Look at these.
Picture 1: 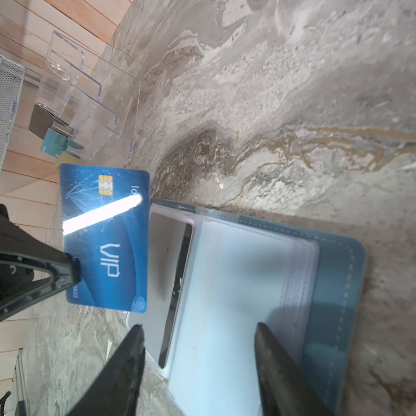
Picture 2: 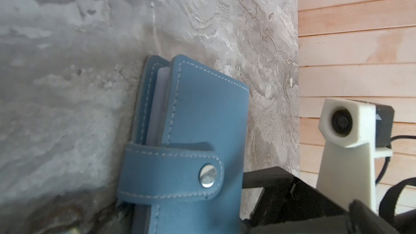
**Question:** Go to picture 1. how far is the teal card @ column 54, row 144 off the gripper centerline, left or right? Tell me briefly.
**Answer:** Best guess: 21.5cm left.

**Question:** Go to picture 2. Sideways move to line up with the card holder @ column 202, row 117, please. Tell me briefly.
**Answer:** 1.8cm left, more or less.

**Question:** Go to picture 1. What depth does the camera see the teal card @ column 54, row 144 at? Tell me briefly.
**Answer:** Depth: 35.7cm.

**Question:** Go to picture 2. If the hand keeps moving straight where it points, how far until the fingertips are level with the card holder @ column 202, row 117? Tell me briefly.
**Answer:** The card holder @ column 202, row 117: 3.5cm.

